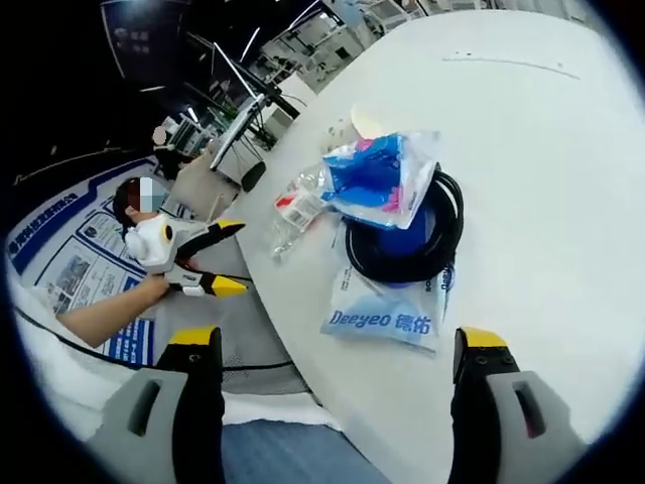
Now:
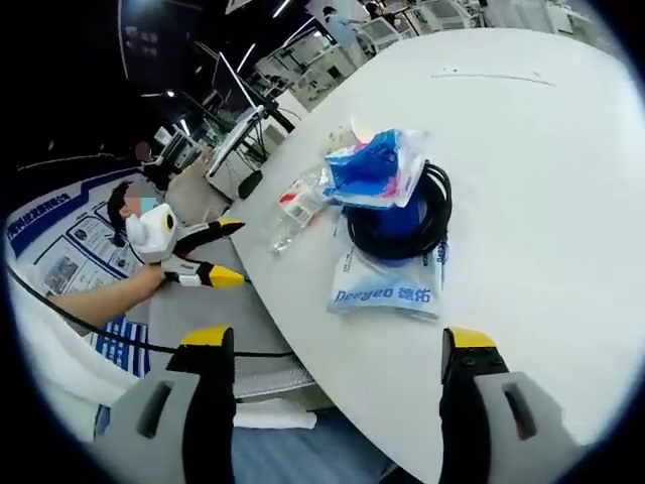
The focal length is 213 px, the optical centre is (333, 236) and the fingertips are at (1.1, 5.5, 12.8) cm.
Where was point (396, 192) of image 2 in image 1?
[398, 208]
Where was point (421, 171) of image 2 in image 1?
[429, 182]
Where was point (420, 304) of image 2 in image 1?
[418, 336]
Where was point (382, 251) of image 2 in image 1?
[380, 274]
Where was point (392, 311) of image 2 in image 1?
[388, 341]
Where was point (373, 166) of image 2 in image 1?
[374, 171]
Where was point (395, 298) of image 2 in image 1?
[392, 328]
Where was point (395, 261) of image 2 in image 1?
[395, 284]
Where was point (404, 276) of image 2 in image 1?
[405, 300]
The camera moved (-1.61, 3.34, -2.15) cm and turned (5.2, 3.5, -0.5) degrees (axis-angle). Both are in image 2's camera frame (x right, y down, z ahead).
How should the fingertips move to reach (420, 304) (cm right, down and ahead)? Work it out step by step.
Match in image 1: (418, 336)
Lens distortion: too large to triangulate
Depth ≈ 15.5 cm
Right of the camera ≈ 7.0 cm
Down from the camera ≈ 5.4 cm
From the fingertips = (right, down, depth) - fingertips = (7.0, 5.4, 15.5) - (1.1, 5.5, 12.8) = (5.9, -0.1, 2.7) cm
Would closing now pinch that exact spot? no
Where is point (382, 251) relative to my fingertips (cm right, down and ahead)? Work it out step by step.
Match in image 1: (380, 274)
Lens distortion: small
With the camera's turn undone = (380, 274) rotated by (-5.2, -3.5, 0.5) degrees = (367, 294)
Parallax in y = 294 - 251 = 43 px
Pixels from centre = 294 - 236 = 58 px
Depth = (focal length * move down - pixels from centre * move ahead) / parallax = (213 * 3.34 - 58 * (-2.15)) / 43 = (711.42 - (-124.7)) / 43 = 836.12 / 43 = 19.4 cm
Right of the camera = (x - centre x) * depth / focal length = (382 - 333) * 19.4 / 213 = 4.5 cm
Down from the camera = (y - centre y) * depth / focal length = (251 - 236) * 19.4 / 213 = 1.4 cm
From the fingertips = (right, down, depth) - fingertips = (4.5, 1.4, 19.4) - (1.1, 5.5, 12.8) = (3.4, -4.1, 6.6) cm
Would closing now pinch that exact spot? no
